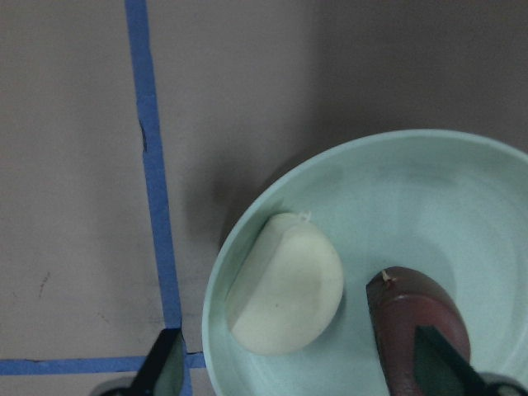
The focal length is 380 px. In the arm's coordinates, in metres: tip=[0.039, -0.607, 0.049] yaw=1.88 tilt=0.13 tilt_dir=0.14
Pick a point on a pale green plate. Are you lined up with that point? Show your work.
Pale green plate: at (431, 202)
Where the gripper would land: (294, 324)
Gap right in the picture ≈ 0.070 m
Gap up in the picture ≈ 0.046 m
Picture right, in the arm's axes = (cos(yaw), sin(yaw)) = (cos(1.88), sin(1.88)) = (-0.304, 0.953)
Picture up, in the arm's axes = (-sin(yaw), cos(yaw)) = (-0.953, -0.304)
Move = gap right × picture right + gap up × picture up = 0.070 × (-0.304, 0.953) + 0.046 × (-0.953, -0.304) = (-0.065, 0.053) m
New position = tip + move = (0.039, -0.607) + (-0.065, 0.053) = (-0.026, -0.554) m
Length of the move = √((-0.065)² + 0.053²) = 0.084 m
Lined up (within 0.02 m)? 0.084 ≥ 0.02, so no
